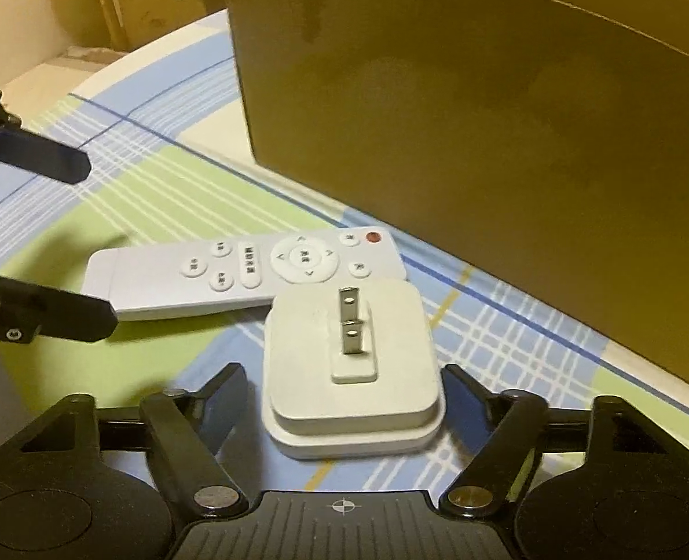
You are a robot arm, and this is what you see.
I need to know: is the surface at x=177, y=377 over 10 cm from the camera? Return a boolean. True
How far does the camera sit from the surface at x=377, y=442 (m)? I'd say 0.137 m.
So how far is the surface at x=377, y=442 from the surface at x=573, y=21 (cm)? It's about 14.5 cm.
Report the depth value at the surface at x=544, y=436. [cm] Around 8.3 cm.
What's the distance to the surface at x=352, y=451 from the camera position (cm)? Roughly 14.1 cm.
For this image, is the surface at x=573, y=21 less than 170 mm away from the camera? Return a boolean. True
